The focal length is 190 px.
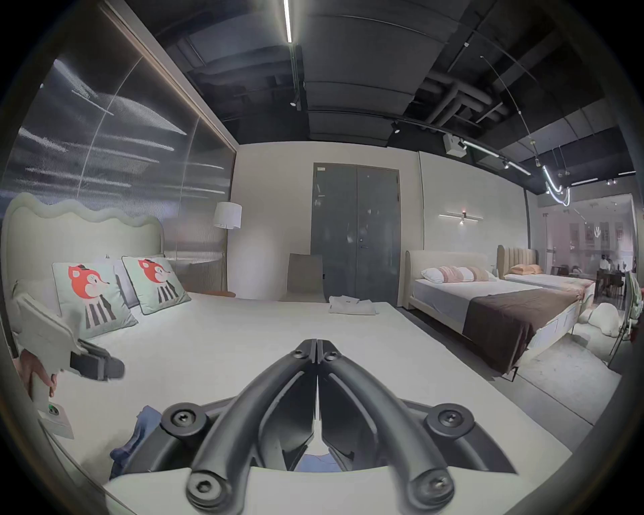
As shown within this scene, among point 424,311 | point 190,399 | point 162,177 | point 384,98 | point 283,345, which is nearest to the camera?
point 190,399

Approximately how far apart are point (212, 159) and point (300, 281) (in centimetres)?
214.2

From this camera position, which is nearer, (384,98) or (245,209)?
(384,98)

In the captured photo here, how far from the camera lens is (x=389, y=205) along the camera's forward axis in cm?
294.0

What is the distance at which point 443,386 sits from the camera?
0.393 m

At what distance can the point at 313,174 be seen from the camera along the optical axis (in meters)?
2.896

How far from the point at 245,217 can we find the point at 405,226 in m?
2.611

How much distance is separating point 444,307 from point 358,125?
108.42 inches

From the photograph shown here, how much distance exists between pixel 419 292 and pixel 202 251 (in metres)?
3.050

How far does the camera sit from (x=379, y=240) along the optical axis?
2.958m

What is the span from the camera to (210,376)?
423 mm

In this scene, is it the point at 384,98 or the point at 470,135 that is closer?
the point at 384,98

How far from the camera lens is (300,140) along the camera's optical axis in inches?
113.03

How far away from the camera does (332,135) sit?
272.1cm

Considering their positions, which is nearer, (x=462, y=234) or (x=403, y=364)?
(x=403, y=364)

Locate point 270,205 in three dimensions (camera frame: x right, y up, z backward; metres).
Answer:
(-0.809, 0.844, -2.881)

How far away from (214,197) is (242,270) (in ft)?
3.950

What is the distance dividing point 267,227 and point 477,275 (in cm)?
344.2

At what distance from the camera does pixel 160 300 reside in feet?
2.831

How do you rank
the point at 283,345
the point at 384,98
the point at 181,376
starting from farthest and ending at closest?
the point at 384,98 → the point at 283,345 → the point at 181,376

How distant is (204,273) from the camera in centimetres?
224.9

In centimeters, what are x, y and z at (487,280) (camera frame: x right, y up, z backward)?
(267.5, -35.9, -231.8)

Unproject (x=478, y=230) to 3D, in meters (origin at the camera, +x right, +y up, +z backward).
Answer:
(3.094, 0.557, -2.931)
